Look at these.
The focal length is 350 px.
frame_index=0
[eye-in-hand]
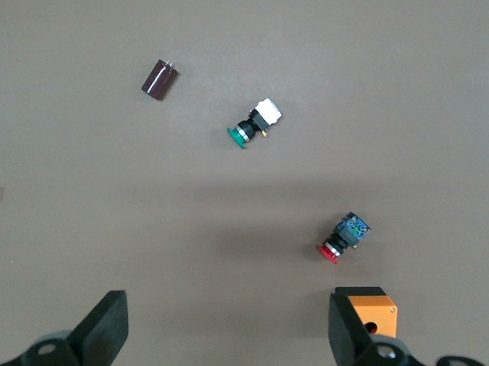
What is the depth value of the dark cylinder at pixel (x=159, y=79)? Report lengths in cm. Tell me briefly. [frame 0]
It's about 48.8 cm away.
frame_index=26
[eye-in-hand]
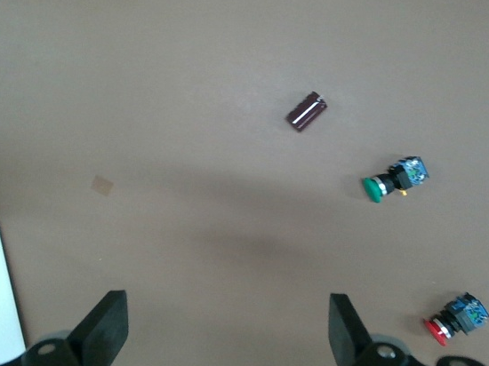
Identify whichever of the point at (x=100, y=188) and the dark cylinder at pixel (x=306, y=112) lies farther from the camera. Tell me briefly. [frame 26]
It would be the point at (x=100, y=188).
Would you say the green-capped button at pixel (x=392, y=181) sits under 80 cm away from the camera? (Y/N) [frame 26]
Y
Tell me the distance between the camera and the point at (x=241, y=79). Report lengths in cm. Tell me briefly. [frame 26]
Estimated at 48.0 cm.
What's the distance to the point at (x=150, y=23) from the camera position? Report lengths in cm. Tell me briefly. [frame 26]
The camera is 48.2 cm from the point at (x=150, y=23).
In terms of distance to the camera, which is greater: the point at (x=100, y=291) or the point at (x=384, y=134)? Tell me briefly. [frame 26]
Probably the point at (x=100, y=291).
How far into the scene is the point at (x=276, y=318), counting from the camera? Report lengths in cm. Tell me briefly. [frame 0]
Depth: 57.1 cm.
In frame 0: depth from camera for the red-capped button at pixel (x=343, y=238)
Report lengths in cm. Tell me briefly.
Approximately 51.8 cm.
